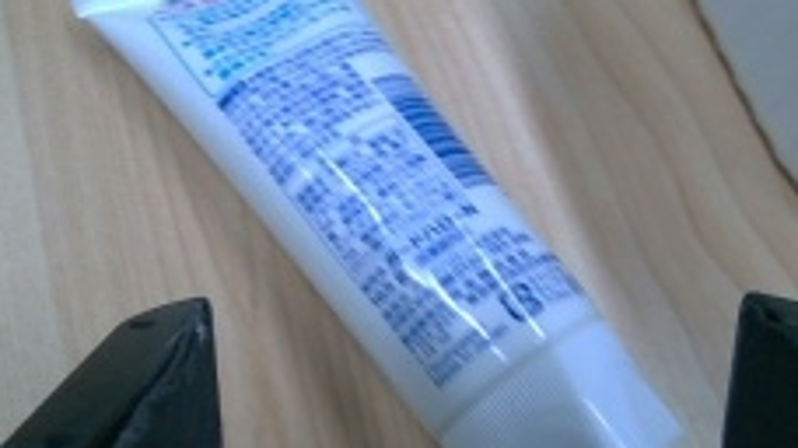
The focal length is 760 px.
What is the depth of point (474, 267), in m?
0.13
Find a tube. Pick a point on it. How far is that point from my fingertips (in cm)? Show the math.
Where the fingertips would meet: at (468, 331), depth ≈ 11.2 cm
Tube: at (369, 197), depth ≈ 14.1 cm
Forward = object depth - fingertip depth = 14.1 - 11.2 = 2.9 cm
Right of the fingertips ≈ -1.6 cm
Down from the fingertips ≈ -2.3 cm
Total distance = sqrt(forward^2 + right^2 + down^2) = sqrt(2.9^2 + (-1.6)^2 + (-2.3)^2) = 4.0 cm
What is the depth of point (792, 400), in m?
0.09
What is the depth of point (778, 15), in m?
0.17
